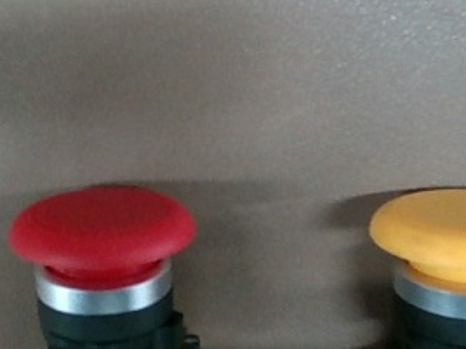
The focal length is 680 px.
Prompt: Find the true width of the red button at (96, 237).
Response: 39 millimeters

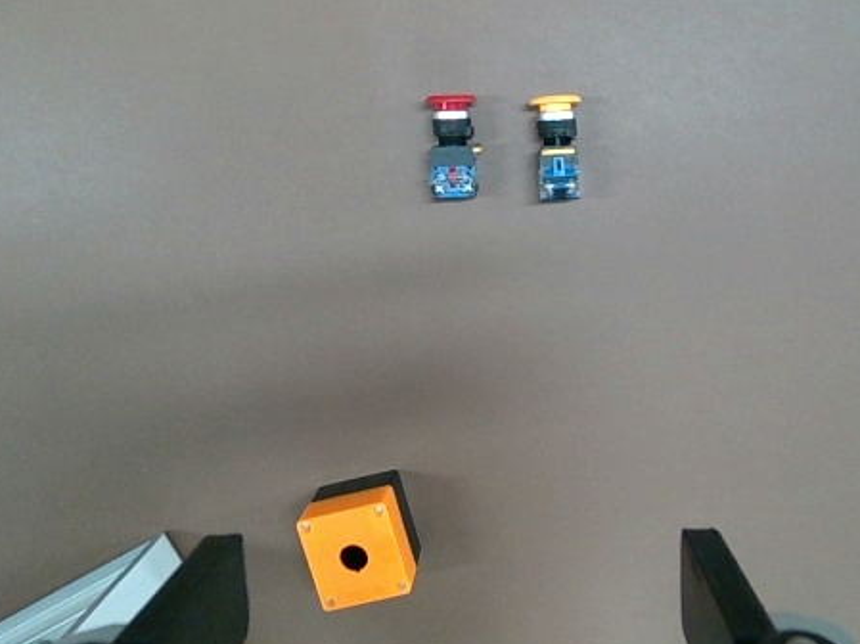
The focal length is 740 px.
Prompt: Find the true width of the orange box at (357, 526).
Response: 83 millimeters

